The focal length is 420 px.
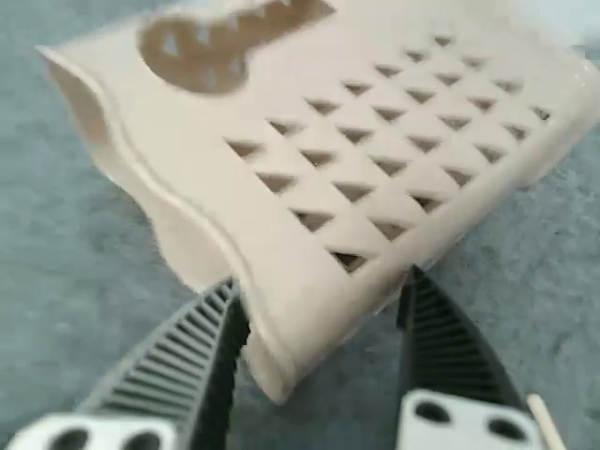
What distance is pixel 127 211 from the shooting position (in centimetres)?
21.4

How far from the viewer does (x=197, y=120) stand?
158 mm

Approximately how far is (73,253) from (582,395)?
236mm

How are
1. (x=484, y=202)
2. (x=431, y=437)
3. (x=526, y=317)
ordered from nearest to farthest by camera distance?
(x=431, y=437)
(x=484, y=202)
(x=526, y=317)

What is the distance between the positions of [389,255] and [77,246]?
0.490 ft

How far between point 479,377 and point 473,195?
0.276ft

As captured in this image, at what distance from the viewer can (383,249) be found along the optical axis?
137mm

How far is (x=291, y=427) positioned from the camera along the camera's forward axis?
0.168 metres

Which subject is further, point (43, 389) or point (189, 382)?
point (43, 389)

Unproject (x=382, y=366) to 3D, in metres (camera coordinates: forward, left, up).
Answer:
(0.183, -0.036, -0.060)

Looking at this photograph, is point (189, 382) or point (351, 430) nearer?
point (189, 382)

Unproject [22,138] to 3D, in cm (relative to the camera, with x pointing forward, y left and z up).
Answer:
(23.4, 15.2, 4.8)

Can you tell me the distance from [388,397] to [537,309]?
0.085m

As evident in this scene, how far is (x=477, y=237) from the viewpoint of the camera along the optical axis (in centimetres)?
22.0

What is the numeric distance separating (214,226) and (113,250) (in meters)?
0.092

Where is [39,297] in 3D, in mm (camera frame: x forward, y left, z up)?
(189, 115, -32)

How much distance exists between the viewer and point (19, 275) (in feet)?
0.634

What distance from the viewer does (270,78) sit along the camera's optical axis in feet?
0.567

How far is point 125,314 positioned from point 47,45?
200 millimetres

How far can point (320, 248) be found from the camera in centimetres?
13.4

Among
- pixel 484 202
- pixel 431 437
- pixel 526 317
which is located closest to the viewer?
pixel 431 437

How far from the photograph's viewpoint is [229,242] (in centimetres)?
13.0
